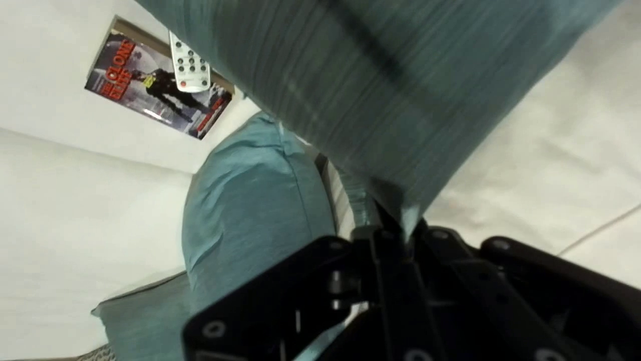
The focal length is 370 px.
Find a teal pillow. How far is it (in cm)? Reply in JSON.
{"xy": [250, 209], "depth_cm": 58.5}
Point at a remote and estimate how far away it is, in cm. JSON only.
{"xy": [190, 62], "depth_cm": 49.2}
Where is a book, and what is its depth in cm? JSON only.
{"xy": [146, 95], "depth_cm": 52.4}
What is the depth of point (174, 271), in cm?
88.7
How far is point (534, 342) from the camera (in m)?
0.072
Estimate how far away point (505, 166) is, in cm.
40.3
